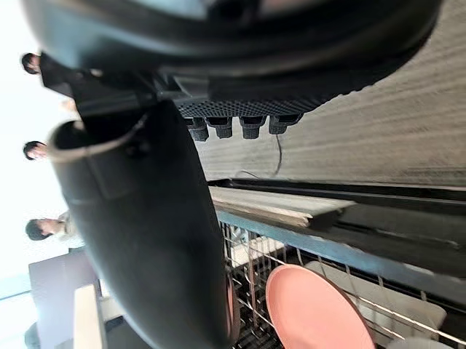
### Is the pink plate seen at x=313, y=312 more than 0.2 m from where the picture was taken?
yep

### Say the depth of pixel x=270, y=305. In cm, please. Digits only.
42.3

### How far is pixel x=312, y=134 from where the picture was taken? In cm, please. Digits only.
83.9

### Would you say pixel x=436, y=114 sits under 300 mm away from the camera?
nope

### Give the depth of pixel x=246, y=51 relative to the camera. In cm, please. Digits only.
4.4

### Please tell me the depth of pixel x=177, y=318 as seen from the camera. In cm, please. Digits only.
6.0

